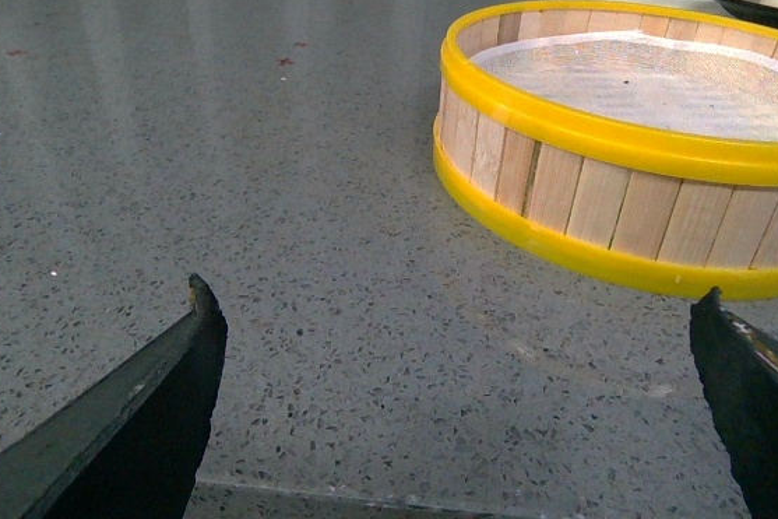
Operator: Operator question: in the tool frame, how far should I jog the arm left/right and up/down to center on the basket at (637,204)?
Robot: Move the gripper 7.9 cm right and 3.5 cm down.
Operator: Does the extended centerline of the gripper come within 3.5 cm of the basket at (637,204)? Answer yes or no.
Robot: No.
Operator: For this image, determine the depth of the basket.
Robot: 20.7 cm, roughly.
